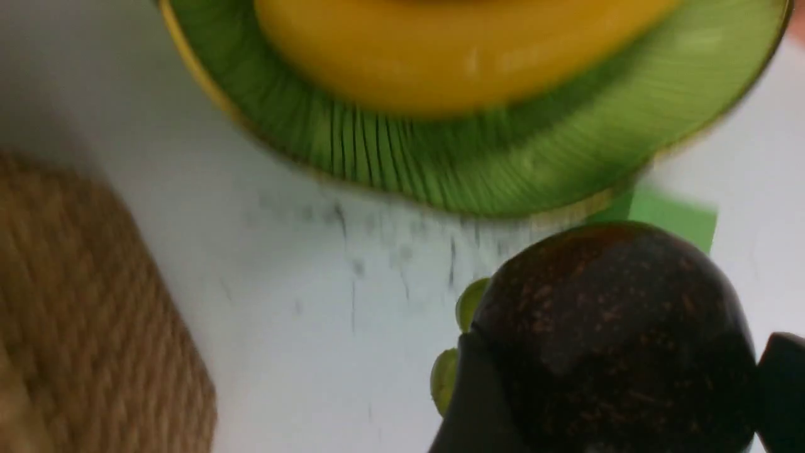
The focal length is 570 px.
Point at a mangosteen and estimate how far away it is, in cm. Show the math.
Position in the image: (610, 328)
Edge pixels: (481, 336), (750, 336)
Size in the image = 750 - 481 = 269 px
Physical size ≈ 5.2 cm
Depth = focal length × physical size / size in the image = 570 × 5.2 / 269 = 11.0 cm
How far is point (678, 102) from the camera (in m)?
0.22
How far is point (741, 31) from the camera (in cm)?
22.2
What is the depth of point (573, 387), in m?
0.10
